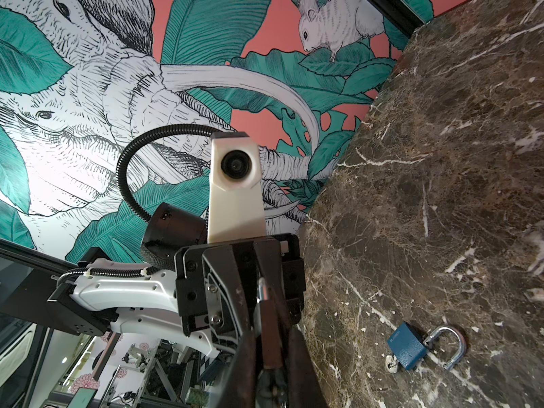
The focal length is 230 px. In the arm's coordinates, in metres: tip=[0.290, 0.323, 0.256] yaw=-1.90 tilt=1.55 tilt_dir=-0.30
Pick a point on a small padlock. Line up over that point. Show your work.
Small padlock: at (408, 347)
Going straight down, the gripper lands: below the image
Error right in the image ~ -0.053 m
Error up in the image ~ 0.102 m
Image right, in the arm's axes = (cos(yaw), sin(yaw)) = (cos(-1.90), sin(-1.90)) = (-0.323, -0.946)
Image up, in the arm's axes = (-sin(yaw), cos(yaw)) = (0.946, -0.323)
Move = error right * image right + error up * image up = -0.053 * (-0.323, -0.946) + 0.102 * (0.946, -0.323) = (0.114, 0.017) m
New position = tip + move = (0.290, 0.323) + (0.114, 0.017) = (0.404, 0.340) m
Length of the move = sqrt(0.114**2 + 0.017**2) = 0.115 m
Already lined up (within 0.02 m)? 0.115 >= 0.02, so no
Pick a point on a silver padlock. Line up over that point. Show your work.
Silver padlock: at (440, 329)
Going straight down, the gripper lands: below the image
Error right in the image ~ -0.012 m
Error up in the image ~ 0.100 m
Image right, in the arm's axes = (cos(yaw), sin(yaw)) = (cos(-1.90), sin(-1.90)) = (-0.323, -0.946)
Image up, in the arm's axes = (-sin(yaw), cos(yaw)) = (0.946, -0.323)
Move = error right * image right + error up * image up = -0.012 * (-0.323, -0.946) + 0.100 * (0.946, -0.323) = (0.098, -0.021) m
New position = tip + move = (0.290, 0.323) + (0.098, -0.021) = (0.388, 0.302) m
Length of the move = sqrt(0.098**2 + (-0.021)**2) = 0.100 m
Already lined up (within 0.02 m)? 0.100 >= 0.02, so no
